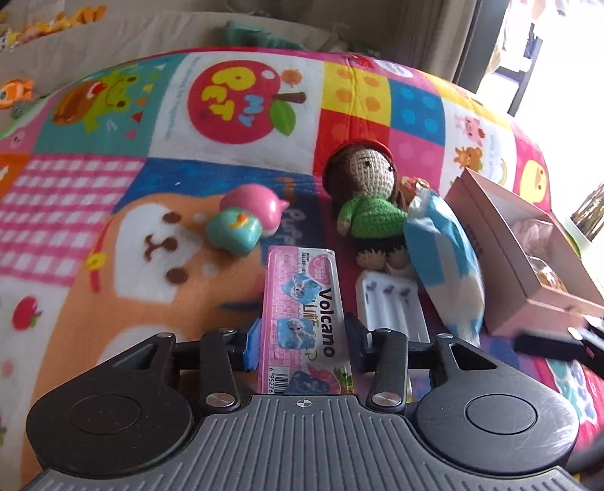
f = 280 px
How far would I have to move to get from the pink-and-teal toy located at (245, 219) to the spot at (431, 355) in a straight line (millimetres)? 150
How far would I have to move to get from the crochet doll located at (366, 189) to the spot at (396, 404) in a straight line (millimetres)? 205
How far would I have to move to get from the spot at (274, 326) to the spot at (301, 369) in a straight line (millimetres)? 25
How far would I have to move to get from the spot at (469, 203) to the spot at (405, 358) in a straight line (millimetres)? 267
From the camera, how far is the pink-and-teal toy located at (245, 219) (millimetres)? 195
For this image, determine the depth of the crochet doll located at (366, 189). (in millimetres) 241
